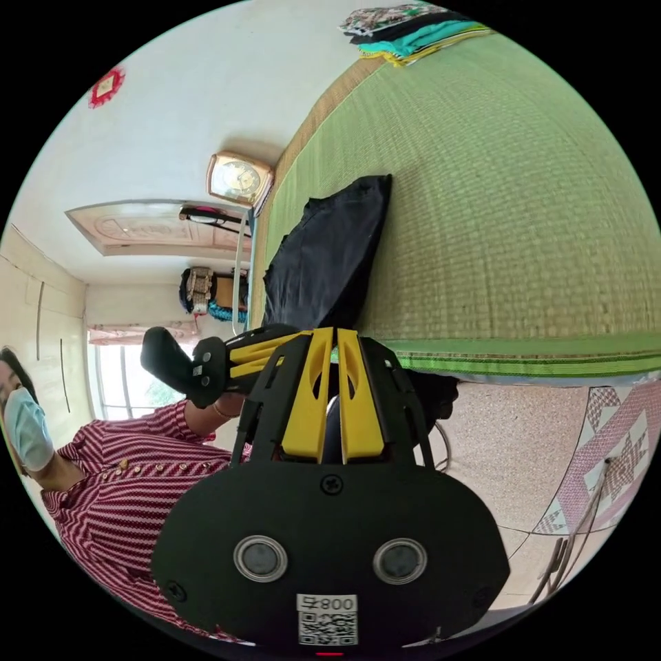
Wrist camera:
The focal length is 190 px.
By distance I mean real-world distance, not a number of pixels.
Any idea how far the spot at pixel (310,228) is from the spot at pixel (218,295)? Around 2.423 m.
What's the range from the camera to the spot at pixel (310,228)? Around 0.447 m.
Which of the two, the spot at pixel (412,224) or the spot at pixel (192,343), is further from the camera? The spot at pixel (192,343).
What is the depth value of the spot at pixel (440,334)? Around 0.196 m.
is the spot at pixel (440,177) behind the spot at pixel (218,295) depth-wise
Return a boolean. False
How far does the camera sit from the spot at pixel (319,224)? Around 0.409 m.
